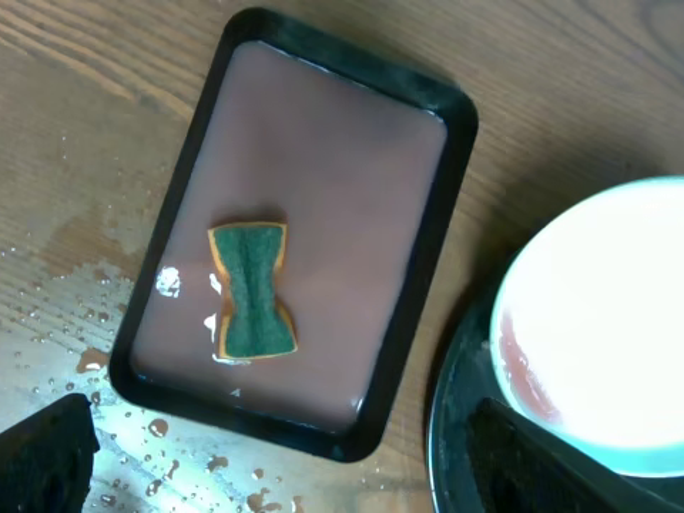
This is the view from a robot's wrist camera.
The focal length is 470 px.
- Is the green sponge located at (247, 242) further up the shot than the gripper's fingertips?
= yes
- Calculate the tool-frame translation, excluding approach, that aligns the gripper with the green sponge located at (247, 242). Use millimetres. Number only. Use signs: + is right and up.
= -23, -56
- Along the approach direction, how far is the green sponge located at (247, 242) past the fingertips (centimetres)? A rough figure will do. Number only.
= 21
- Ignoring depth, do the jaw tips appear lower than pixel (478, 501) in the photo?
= no
